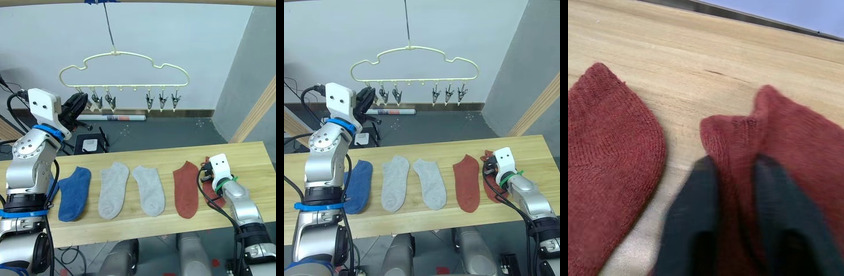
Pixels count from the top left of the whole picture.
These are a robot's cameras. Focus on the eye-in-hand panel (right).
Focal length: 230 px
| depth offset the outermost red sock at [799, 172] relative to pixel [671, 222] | 28 mm |
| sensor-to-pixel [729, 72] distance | 139 mm |
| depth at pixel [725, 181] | 87 mm |
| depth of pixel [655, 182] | 94 mm |
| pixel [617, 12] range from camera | 163 mm |
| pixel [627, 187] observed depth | 91 mm |
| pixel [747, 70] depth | 141 mm |
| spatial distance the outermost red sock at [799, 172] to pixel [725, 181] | 32 mm |
